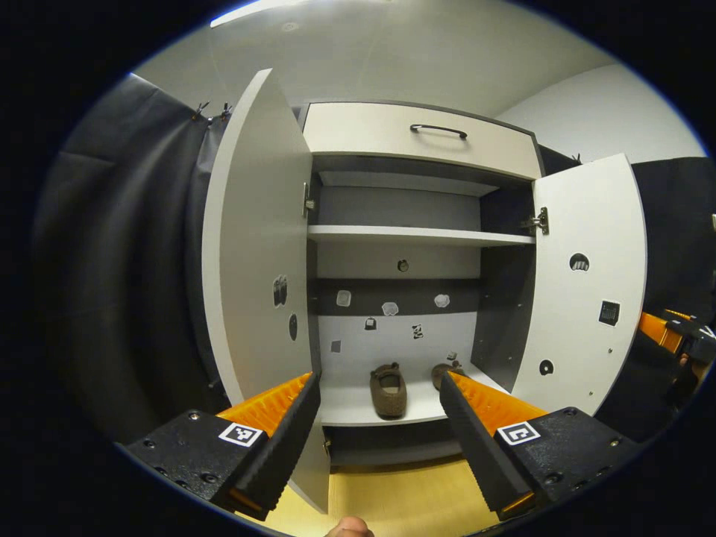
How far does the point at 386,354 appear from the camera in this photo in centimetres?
68.3

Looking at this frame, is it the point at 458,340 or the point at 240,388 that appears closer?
the point at 240,388

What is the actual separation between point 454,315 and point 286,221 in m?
0.60

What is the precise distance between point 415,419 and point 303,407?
1.561 feet

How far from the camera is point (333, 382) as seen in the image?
0.62 m

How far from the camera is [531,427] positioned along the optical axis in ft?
0.17

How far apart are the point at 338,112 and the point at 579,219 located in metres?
0.52

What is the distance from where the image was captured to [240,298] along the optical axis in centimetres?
16.4

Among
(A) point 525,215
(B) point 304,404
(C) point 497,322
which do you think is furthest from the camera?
(C) point 497,322

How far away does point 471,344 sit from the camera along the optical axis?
67.8cm

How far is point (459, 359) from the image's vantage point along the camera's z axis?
681 millimetres

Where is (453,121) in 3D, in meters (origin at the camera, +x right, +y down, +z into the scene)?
(0.192, -0.355, 0.385)

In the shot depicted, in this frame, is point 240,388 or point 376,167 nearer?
point 240,388

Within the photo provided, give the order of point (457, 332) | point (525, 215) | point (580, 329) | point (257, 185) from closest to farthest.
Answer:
point (257, 185) → point (580, 329) → point (525, 215) → point (457, 332)

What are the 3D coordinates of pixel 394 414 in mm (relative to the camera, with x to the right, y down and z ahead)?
(75, 376, 444)

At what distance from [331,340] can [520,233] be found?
24.38 inches

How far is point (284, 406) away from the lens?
0.10 metres

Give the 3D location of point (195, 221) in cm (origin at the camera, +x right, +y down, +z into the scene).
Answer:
(-56.6, -18.6, 67.6)

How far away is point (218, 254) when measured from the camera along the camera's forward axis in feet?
0.44

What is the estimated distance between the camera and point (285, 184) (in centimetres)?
26.9

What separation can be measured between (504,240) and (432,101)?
1660mm

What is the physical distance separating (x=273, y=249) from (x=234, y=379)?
0.15m

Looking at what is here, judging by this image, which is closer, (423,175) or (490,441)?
(490,441)
